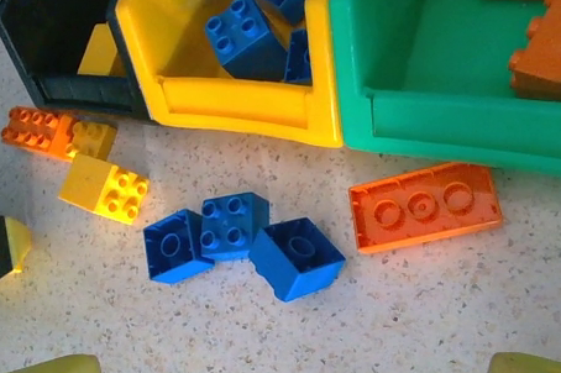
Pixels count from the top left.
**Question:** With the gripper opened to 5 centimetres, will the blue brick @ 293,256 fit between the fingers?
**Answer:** yes

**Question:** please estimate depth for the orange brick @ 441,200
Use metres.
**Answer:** roughly 0.215 metres

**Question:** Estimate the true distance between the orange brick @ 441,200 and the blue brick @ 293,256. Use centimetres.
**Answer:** roughly 7.1 centimetres

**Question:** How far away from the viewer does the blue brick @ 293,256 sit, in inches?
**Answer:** roughly 8.8 inches

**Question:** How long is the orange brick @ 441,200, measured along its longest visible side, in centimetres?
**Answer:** roughly 6.4 centimetres

